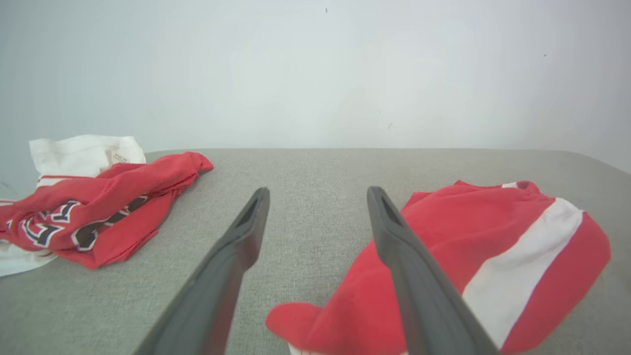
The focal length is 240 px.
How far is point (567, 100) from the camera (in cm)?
63.8
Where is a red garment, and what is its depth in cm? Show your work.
Pixel: (90, 218)
Endpoints: (98, 175), (124, 260)
Apparent size = √((124 − 98)² + (260 − 175)²) = 89 px
True size ≈ 8.2 cm
Depth = focal length × true size / apparent size = 240 × 8.2 / 89 = 22.1 cm
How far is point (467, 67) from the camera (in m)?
0.572
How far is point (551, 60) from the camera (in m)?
0.581
